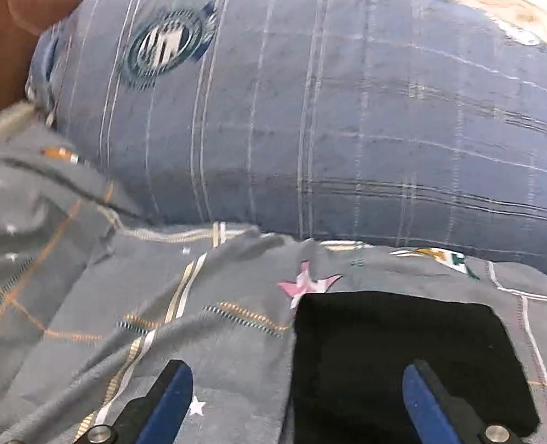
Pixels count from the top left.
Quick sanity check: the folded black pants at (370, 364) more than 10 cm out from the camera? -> yes
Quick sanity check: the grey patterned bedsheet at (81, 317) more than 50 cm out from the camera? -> no
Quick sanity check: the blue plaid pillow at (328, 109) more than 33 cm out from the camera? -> yes
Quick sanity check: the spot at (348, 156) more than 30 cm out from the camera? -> yes
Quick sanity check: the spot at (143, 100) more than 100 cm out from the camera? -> no
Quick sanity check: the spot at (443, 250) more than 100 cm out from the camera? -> no
